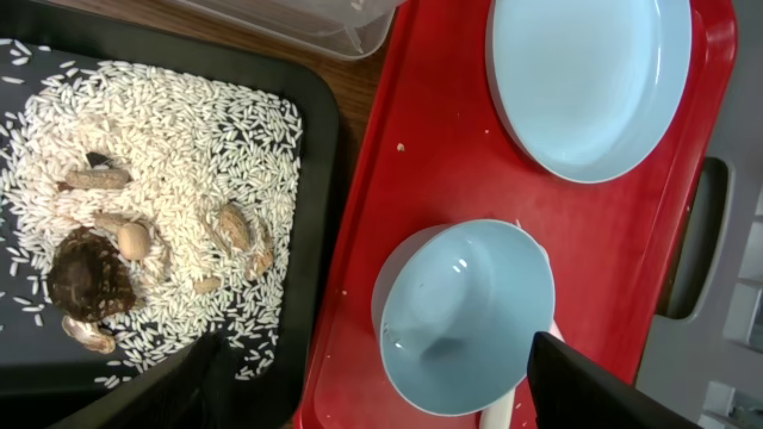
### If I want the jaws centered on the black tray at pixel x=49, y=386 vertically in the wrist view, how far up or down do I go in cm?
Down 8.7 cm

